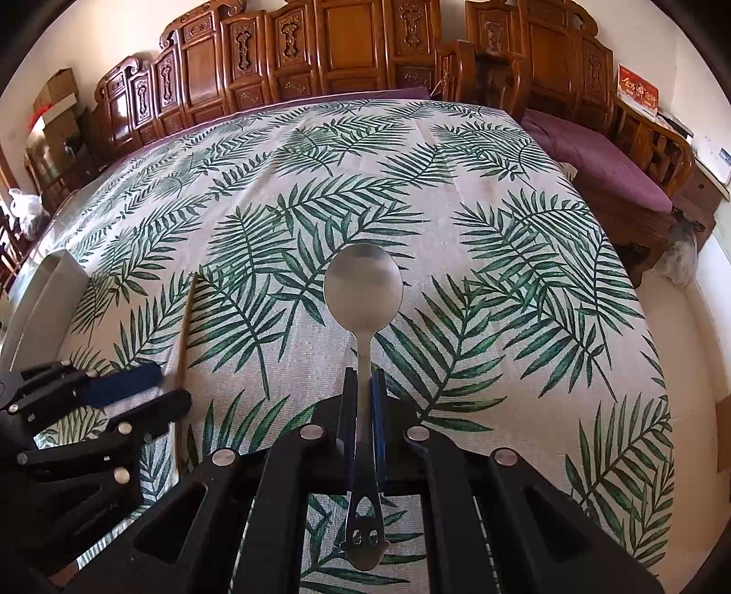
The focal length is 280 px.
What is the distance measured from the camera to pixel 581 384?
0.12 m

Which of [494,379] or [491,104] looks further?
[491,104]

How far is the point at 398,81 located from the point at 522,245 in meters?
1.03

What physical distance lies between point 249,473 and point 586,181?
0.77 m

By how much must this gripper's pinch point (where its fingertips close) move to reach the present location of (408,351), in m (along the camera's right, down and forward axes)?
(0.022, -0.014, 0.016)

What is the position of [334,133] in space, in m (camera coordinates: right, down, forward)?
(-0.039, -0.233, 0.322)

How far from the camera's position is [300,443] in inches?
2.87

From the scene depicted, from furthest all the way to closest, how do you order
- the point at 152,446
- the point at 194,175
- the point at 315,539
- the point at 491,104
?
the point at 491,104
the point at 194,175
the point at 152,446
the point at 315,539

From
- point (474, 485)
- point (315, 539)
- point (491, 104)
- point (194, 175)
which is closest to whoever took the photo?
point (474, 485)

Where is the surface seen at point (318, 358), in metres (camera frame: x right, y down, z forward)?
(-0.024, 0.027, 0.146)

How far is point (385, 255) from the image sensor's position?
150 millimetres

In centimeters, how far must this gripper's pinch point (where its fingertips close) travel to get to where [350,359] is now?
2.0

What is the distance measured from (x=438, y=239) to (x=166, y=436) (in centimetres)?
22.0

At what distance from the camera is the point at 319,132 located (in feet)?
1.08

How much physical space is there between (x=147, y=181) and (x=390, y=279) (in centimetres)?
48.2

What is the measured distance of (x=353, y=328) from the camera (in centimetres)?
14.4

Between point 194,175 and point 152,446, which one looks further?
point 194,175

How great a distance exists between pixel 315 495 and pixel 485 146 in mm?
376

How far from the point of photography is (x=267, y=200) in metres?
0.24

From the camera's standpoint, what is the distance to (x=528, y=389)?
12.6 centimetres

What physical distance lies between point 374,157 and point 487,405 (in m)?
0.26

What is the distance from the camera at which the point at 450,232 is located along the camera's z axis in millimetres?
193

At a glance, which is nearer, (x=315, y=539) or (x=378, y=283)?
(x=315, y=539)

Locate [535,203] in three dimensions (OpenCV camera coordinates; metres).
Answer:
(0.159, -0.098, 0.213)

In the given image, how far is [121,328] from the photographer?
0.17 metres

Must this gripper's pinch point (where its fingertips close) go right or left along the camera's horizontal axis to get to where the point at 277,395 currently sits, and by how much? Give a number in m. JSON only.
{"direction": "left", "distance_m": 0.046}

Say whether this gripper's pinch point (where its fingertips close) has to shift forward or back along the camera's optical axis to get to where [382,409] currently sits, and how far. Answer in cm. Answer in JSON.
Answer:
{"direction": "back", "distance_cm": 3.8}
